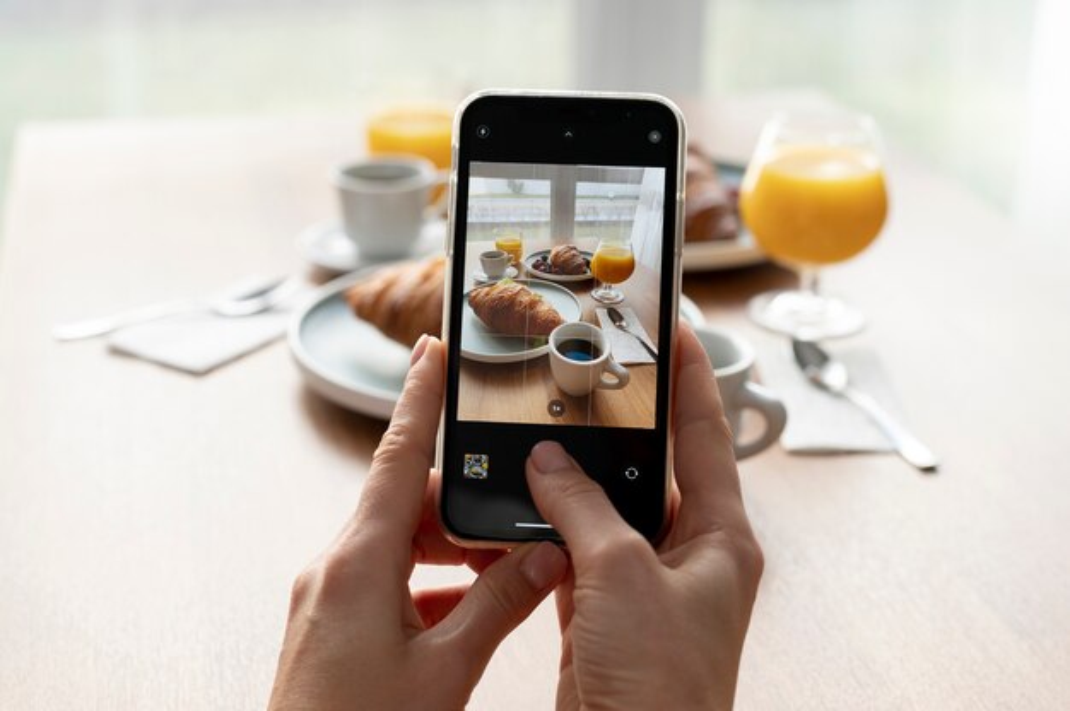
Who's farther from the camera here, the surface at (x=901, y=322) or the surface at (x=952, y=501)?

The surface at (x=901, y=322)

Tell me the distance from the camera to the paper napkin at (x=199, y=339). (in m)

1.37 m

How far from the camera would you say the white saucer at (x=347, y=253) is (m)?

1.51 m

